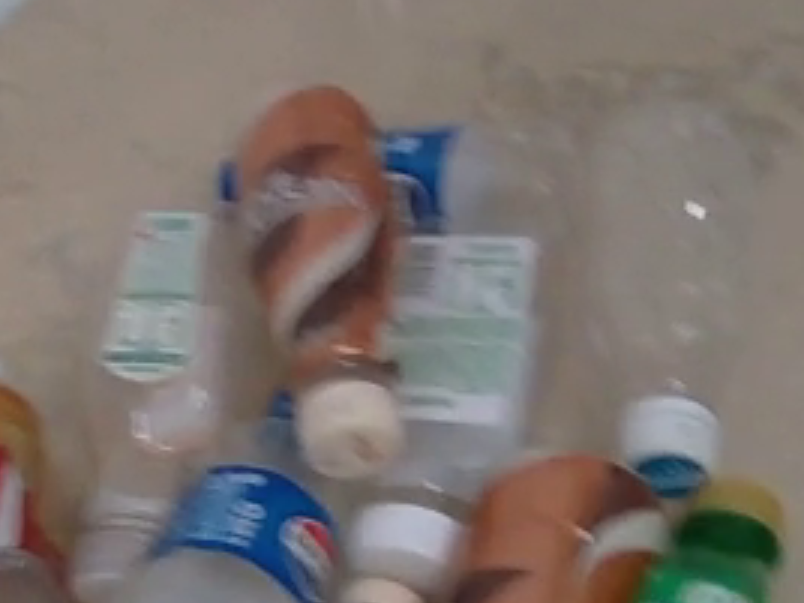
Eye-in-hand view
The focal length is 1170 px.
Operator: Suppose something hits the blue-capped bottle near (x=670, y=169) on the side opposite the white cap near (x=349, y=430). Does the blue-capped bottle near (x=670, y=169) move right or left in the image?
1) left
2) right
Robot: 1)
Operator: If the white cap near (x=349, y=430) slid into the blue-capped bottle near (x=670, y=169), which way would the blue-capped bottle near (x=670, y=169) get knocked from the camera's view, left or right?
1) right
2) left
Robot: 1)
